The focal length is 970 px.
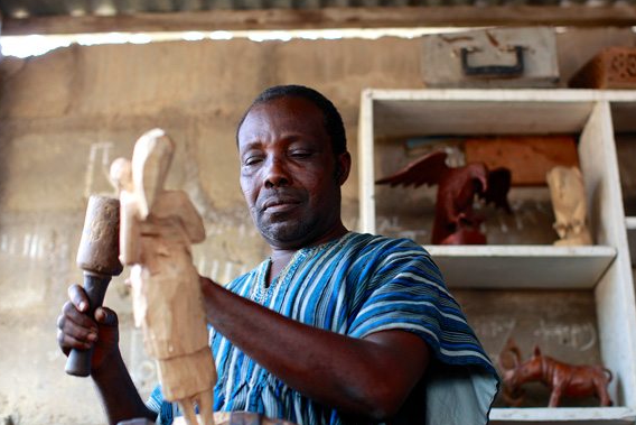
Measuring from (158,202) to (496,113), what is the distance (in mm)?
1833

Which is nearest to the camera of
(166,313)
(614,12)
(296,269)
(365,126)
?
(166,313)

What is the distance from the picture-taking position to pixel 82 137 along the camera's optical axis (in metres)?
2.99

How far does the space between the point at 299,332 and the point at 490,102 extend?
5.35ft

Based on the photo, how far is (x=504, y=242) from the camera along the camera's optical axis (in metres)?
2.85

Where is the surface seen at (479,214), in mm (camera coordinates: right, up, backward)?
(479, -7, -2869)

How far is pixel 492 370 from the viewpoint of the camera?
1.53 m

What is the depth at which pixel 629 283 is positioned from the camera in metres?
2.50

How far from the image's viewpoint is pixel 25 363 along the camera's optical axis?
2.71 metres

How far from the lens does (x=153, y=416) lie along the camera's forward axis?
1611 mm

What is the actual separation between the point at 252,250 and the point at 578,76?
1144 mm

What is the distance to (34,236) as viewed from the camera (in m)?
2.87

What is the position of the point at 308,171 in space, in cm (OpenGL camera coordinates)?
(-2, 7, -163)

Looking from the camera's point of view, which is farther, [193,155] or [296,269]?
[193,155]

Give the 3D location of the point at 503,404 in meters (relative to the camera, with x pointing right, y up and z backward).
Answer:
(0.49, -0.51, -2.57)

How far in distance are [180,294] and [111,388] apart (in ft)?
1.41

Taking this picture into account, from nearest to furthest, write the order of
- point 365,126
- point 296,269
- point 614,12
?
point 296,269 → point 365,126 → point 614,12

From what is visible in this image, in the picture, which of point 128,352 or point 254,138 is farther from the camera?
point 128,352

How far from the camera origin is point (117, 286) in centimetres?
280

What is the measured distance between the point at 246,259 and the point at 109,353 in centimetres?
132

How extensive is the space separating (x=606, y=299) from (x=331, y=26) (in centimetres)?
123

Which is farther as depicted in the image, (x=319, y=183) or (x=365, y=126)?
(x=365, y=126)

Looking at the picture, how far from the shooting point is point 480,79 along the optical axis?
115 inches
